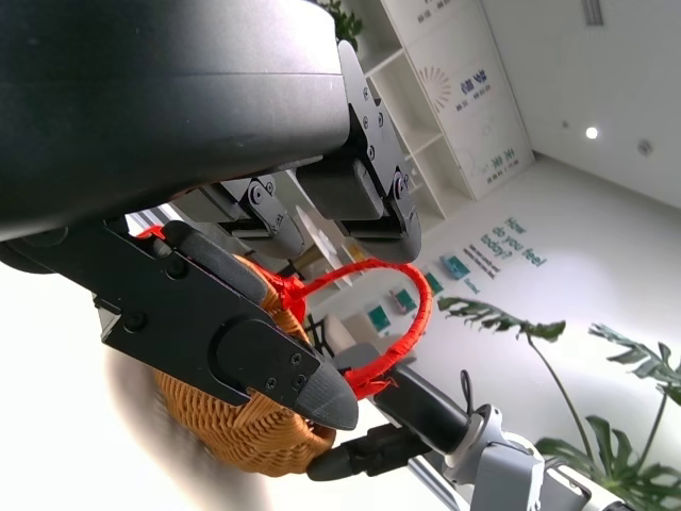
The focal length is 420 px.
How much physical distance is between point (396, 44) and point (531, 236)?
1.913 metres

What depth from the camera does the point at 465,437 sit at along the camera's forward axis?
344 mm

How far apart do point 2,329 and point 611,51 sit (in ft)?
10.461

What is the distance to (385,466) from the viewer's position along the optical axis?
1.119 feet

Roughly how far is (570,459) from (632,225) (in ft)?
7.222

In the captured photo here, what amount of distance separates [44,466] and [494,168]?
4.185 meters

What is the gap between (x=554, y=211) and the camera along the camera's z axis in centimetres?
347.9

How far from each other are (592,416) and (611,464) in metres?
0.156

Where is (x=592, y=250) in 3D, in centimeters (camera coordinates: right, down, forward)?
(180.2, -3.6, 306.8)

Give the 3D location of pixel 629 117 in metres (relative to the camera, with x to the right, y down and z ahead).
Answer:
(1.850, -0.902, 2.727)

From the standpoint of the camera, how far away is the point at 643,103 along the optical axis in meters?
2.565

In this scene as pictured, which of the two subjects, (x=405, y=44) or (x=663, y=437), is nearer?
(x=663, y=437)

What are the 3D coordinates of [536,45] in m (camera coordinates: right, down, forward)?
(1.386, -1.531, 3.040)

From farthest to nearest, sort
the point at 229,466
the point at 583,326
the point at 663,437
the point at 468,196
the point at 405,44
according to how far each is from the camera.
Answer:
the point at 468,196
the point at 405,44
the point at 583,326
the point at 663,437
the point at 229,466

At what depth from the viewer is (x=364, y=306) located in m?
3.983

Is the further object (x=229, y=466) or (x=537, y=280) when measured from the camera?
(x=537, y=280)

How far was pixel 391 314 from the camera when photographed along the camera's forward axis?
3741 millimetres

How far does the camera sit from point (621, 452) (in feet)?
4.681

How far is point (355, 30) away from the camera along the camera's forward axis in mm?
3421

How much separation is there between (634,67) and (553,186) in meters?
1.305

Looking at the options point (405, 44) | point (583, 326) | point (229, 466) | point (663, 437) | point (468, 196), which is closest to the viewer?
point (229, 466)

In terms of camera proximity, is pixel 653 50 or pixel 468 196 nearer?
pixel 653 50

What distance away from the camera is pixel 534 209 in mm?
3618
